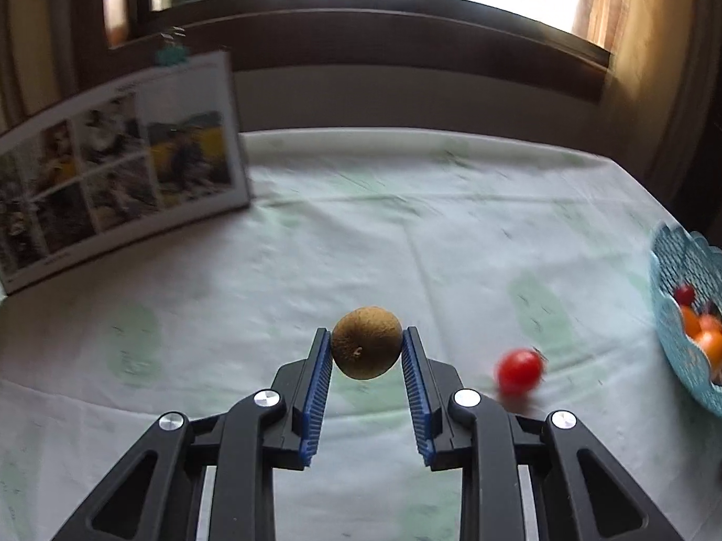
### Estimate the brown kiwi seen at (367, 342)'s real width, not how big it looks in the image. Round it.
about 3cm

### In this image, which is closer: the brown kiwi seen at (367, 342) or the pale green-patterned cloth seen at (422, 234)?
the brown kiwi

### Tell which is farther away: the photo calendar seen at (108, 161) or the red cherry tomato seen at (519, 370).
the photo calendar

